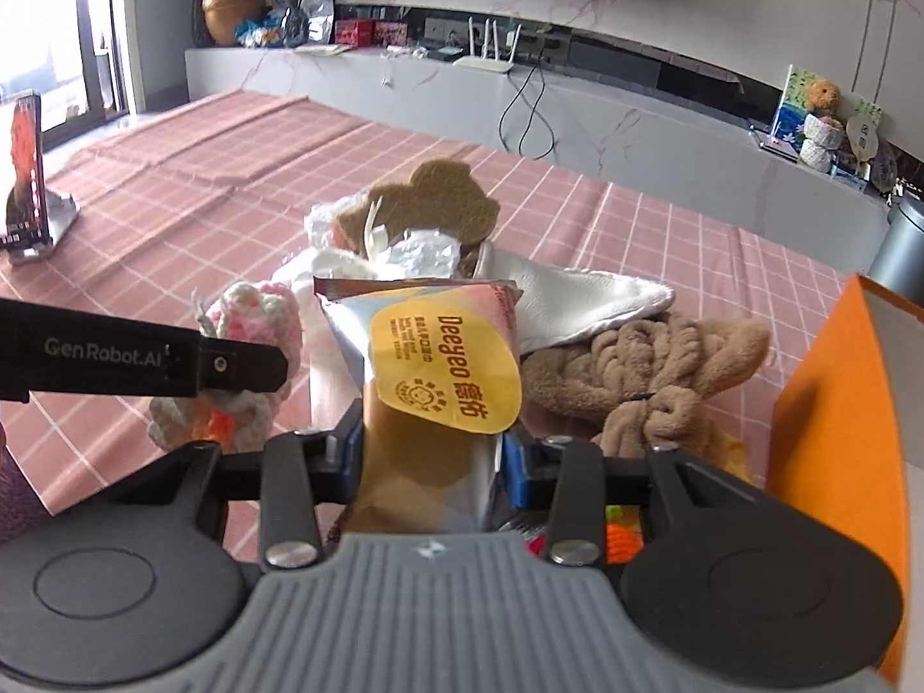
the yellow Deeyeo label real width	1.9 inches
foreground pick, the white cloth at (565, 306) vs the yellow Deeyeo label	The yellow Deeyeo label
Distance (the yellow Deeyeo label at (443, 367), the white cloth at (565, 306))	7.4 inches
